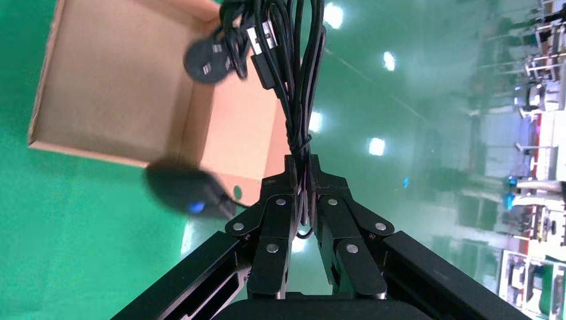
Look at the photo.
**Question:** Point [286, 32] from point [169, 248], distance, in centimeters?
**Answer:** 38.6

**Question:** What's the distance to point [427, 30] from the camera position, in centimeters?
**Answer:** 99.3

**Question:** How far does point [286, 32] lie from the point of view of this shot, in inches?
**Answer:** 5.3

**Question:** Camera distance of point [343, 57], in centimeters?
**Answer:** 67.8

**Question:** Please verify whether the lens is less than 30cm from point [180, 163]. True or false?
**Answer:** false

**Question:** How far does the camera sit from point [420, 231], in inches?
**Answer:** 42.1

